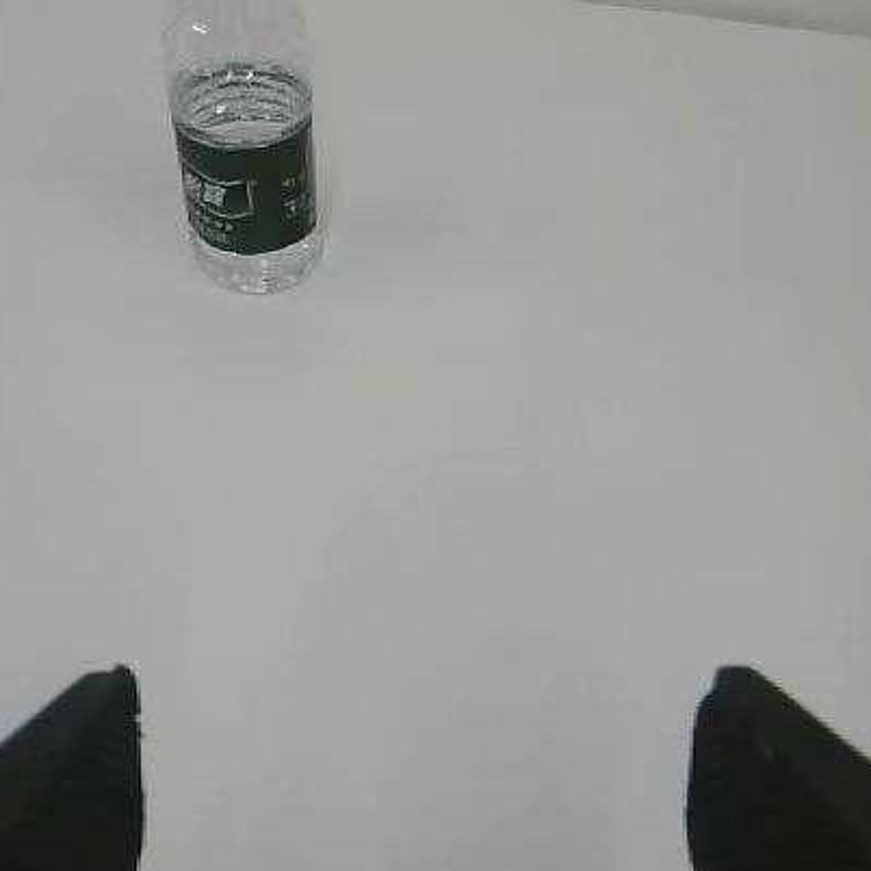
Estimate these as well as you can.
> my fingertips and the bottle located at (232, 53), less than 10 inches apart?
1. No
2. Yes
1.
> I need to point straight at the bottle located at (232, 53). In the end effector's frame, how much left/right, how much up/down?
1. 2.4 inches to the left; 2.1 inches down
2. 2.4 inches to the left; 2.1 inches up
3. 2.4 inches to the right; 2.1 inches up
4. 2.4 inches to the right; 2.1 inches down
2.
